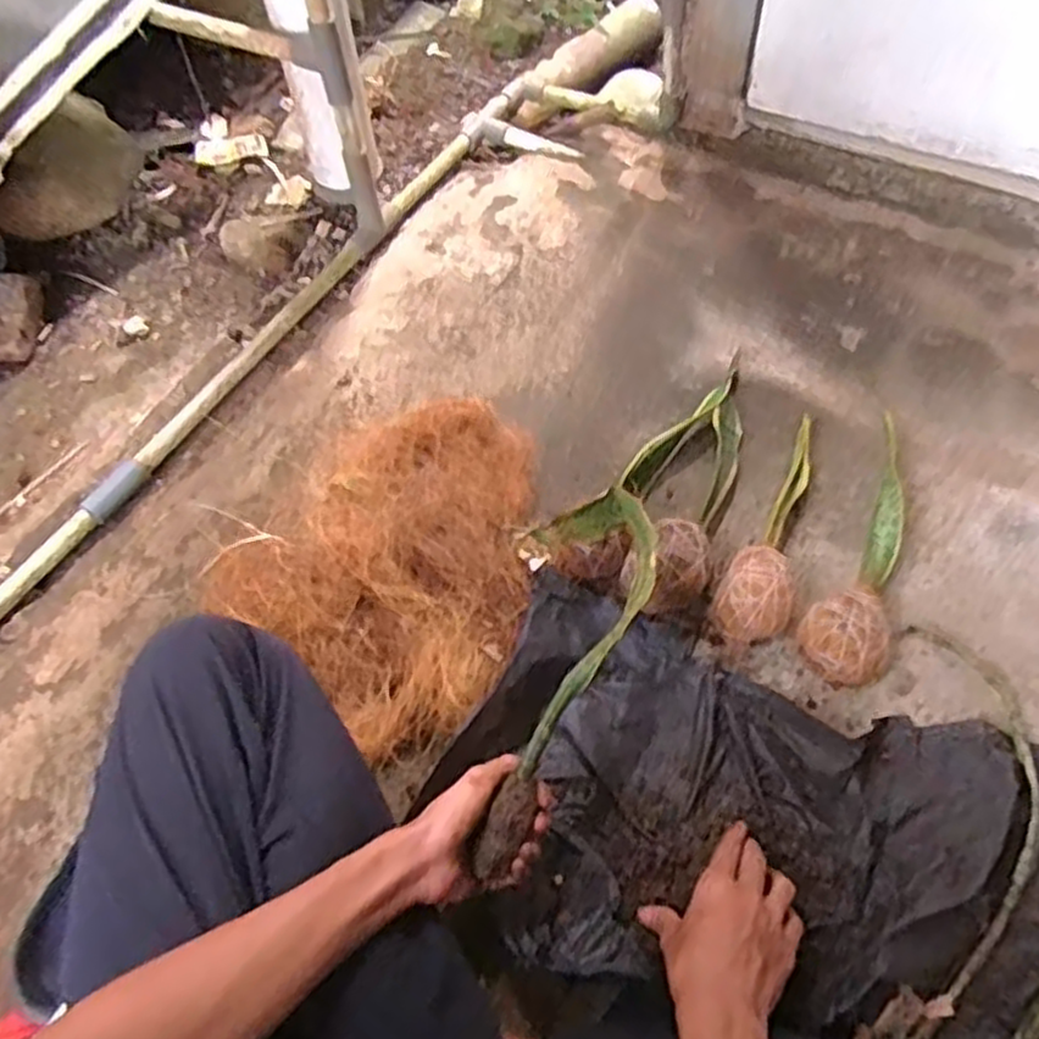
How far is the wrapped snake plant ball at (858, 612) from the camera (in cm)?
75.0
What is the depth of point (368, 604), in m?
0.733
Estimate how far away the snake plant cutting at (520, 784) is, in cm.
64.7
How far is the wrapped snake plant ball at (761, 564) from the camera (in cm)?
78.1
